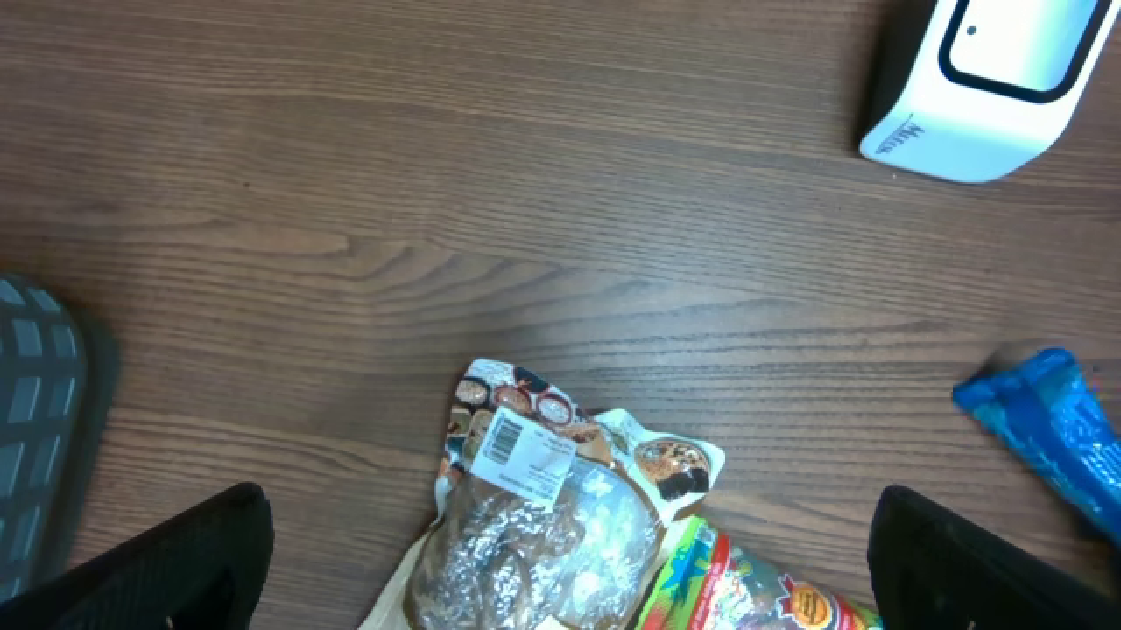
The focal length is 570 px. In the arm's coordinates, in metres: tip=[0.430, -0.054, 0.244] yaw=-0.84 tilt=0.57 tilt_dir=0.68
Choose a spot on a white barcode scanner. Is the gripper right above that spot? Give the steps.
White barcode scanner: pixel (987, 60)
Going straight down, the gripper lands at: (547, 422)
Offset right in the image: about 0.228 m
Offset up in the image: about 0.192 m
Image right, in the arm's axes = (cos(yaw), sin(yaw)) = (cos(-0.84), sin(-0.84)) = (0.667, -0.745)
Image up, in the arm's axes = (-sin(yaw), cos(yaw)) = (0.745, 0.667)
Move = offset right * image right + offset up * image up = 0.228 * (0.667, -0.745) + 0.192 * (0.745, 0.667) = (0.295, -0.042) m
Goal = tip + move = (0.430, -0.054) + (0.295, -0.042) = (0.725, -0.096) m
Length of the move = sqrt(0.295^2 + (-0.042)^2) = 0.298 m
Lined up (within 0.02 m)? 0.298 >= 0.02, so no
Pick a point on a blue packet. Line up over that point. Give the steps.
Blue packet: pixel (1034, 403)
Going straight down, the gripper lands at: (547, 422)
Offset right in the image: about 0.279 m
Offset up in the image: about 0.010 m
Image right, in the arm's axes = (cos(yaw), sin(yaw)) = (cos(-0.84), sin(-0.84)) = (0.667, -0.745)
Image up, in the arm's axes = (-sin(yaw), cos(yaw)) = (0.745, 0.667)
Move = offset right * image right + offset up * image up = 0.279 * (0.667, -0.745) + 0.010 * (0.745, 0.667) = (0.194, -0.201) m
Goal = tip + move = (0.430, -0.054) + (0.194, -0.201) = (0.624, -0.255) m
Length of the move = sqrt(0.194^2 + (-0.201)^2) = 0.279 m
Lined up already (within 0.02 m)? 0.279 >= 0.02, so no
